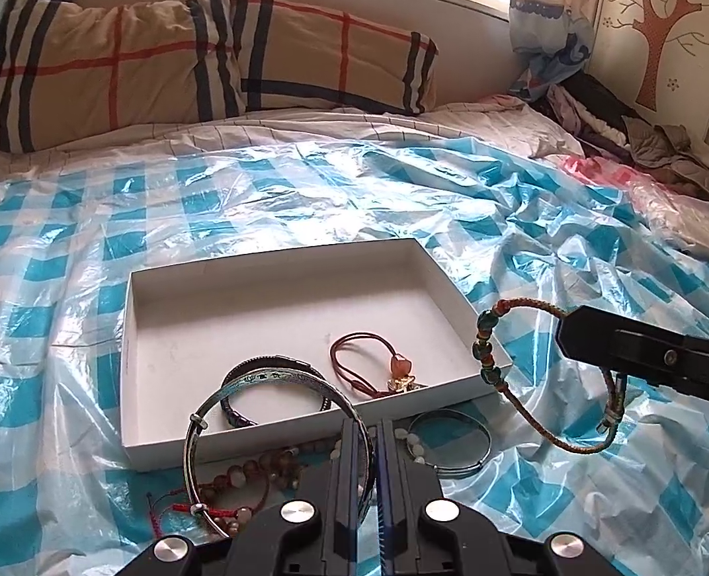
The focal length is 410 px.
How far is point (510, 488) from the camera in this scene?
238mm

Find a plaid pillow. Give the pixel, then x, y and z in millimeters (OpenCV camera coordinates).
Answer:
[163, 63], at (-419, -509, 734)

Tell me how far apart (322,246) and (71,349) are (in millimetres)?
254

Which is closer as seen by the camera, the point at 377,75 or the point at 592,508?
the point at 592,508

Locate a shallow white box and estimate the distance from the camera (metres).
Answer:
(151, 360), 0.301 metres

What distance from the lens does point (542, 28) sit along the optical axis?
1.073m

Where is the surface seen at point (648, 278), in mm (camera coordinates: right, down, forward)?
(440, -26, 498)

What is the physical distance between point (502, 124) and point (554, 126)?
0.694 feet

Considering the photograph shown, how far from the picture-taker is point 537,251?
1.717 ft

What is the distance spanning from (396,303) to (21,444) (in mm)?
354

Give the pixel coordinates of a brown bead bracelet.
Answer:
(256,469)

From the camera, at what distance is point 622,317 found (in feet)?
0.382

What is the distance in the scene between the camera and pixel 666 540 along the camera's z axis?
18.5 cm

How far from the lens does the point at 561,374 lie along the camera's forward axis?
12.94 inches

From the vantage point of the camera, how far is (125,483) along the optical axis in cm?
21.1

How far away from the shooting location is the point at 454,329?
0.378m

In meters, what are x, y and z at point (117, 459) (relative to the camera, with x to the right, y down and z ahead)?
(-0.161, 0.111, 0.223)

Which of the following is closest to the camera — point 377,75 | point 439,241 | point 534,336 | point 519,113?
point 534,336

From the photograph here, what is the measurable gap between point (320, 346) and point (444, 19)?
124.0 cm

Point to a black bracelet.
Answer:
(247, 417)

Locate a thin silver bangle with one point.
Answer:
[467,426]

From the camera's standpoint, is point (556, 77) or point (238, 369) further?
point (556, 77)

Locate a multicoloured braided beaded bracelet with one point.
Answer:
[487,348]
